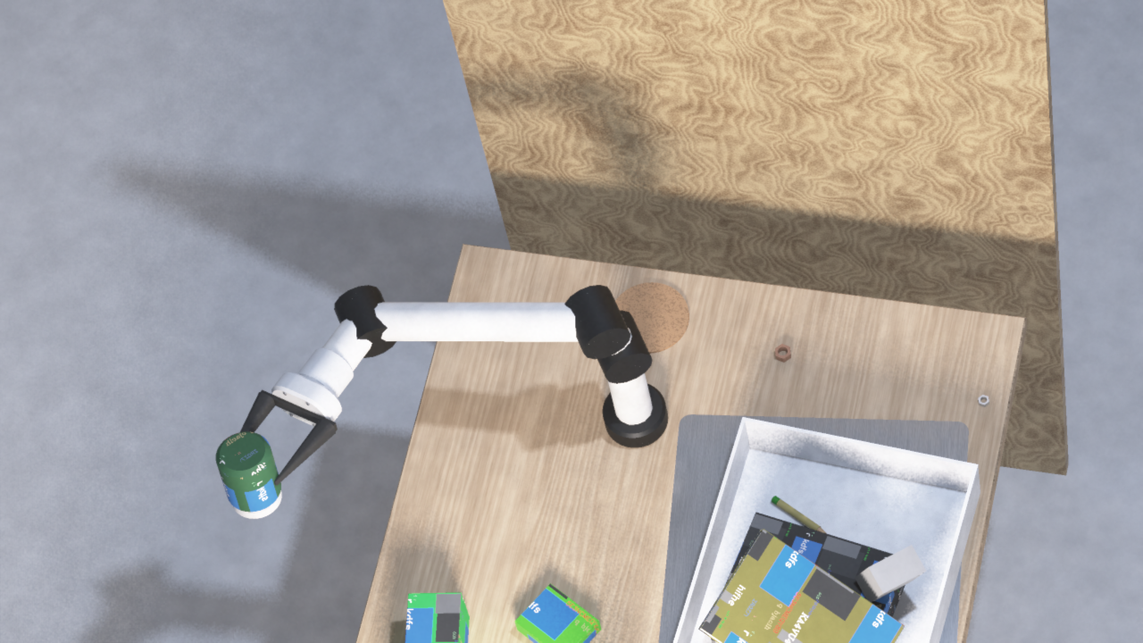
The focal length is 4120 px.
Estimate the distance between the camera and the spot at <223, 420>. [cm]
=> 614
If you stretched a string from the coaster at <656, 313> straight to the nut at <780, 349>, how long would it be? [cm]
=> 17
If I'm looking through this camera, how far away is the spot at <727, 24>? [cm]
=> 506
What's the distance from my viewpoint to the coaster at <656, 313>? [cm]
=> 528
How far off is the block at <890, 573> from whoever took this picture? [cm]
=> 495
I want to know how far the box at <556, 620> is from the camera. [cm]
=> 506
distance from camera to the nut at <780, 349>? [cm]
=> 524
